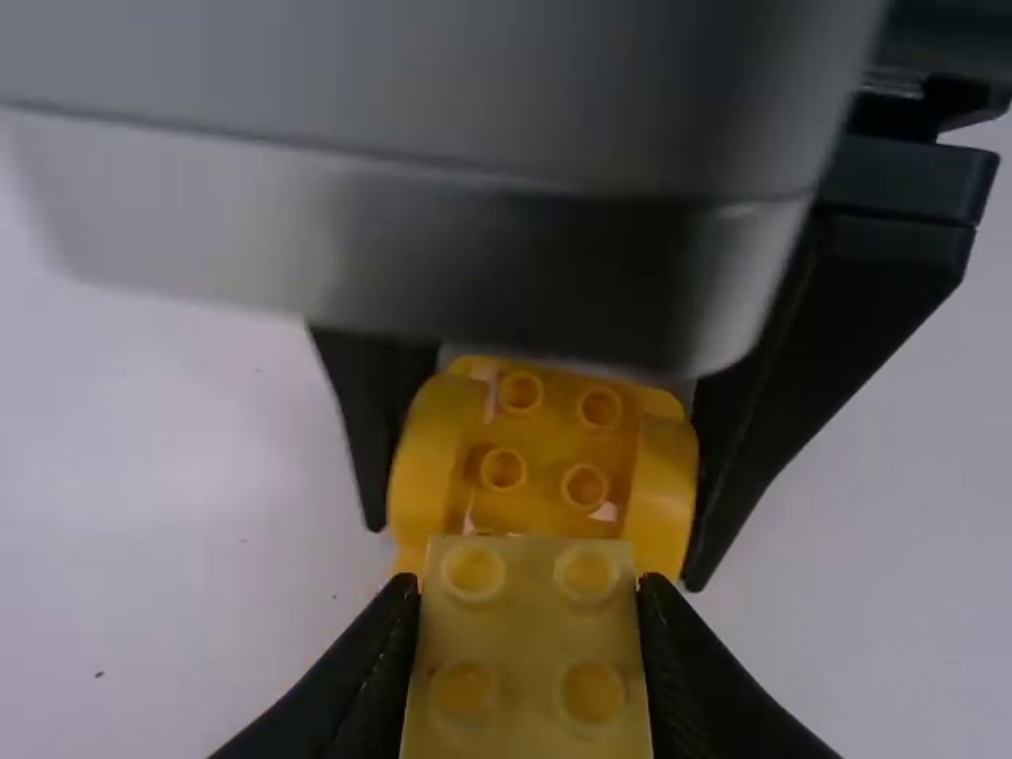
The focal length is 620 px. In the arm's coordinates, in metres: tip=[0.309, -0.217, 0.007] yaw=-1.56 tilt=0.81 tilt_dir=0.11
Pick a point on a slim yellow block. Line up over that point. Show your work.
Slim yellow block: pixel (528, 664)
Going straight down, the gripper lands at: (522, 609)
Error right in the image ~ 0.002 m
Error up in the image ~ -0.007 m
Image right, in the arm's axes = (cos(yaw), sin(yaw)) = (cos(-1.56), sin(-1.56)) = (0.011, -1.000)
Image up, in the arm's axes = (-sin(yaw), cos(yaw)) = (1.000, 0.011)
Move = error right * image right + error up * image up = 0.002 * (0.011, -1.000) + (-0.007) * (1.000, 0.011) = (-0.007, -0.002) m
Target = tip + move = (0.309, -0.217) + (-0.007, -0.002) = (0.302, -0.219) m
Length of the move = sqrt((-0.007)**2 + (-0.002)**2) = 0.007 m
Lined up to begin with (within 0.02 m)? 0.007 < 0.02, so yes
